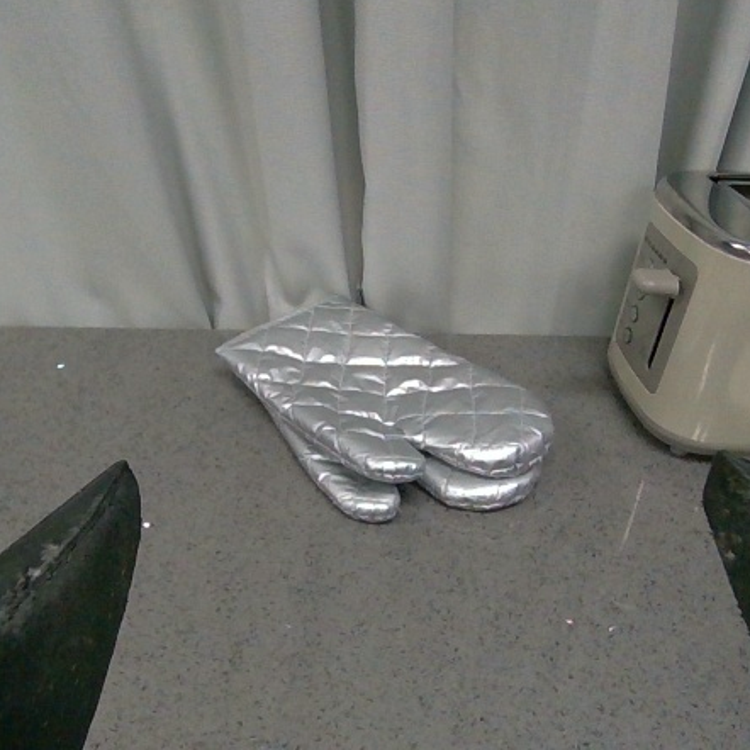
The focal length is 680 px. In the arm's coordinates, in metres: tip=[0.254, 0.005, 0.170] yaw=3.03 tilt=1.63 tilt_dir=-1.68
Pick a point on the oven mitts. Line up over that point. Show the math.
Oven mitts: at (386, 402)
Spot straight below the gripper: below the image
Gap right in the image ≈ 0.023 m
Gap up in the image ≈ 0.386 m
Image right, in the arm's axes = (cos(yaw), sin(yaw)) = (cos(3.03), sin(3.03)) = (-0.994, 0.111)
Image up, in the arm's axes = (-sin(yaw), cos(yaw)) = (-0.111, -0.994)
Move = gap right × image right + gap up × image up = 0.023 × (-0.994, 0.111) + 0.386 × (-0.111, -0.994) = (-0.066, -0.381) m
Target = tip + move = (0.254, 0.005) + (-0.066, -0.381) = (0.188, -0.376) m
Length of the move = √((-0.066)² + (-0.381)²) = 0.387 m
Lined up before the move (within 0.02 m)? 0.387 ≥ 0.02, so no
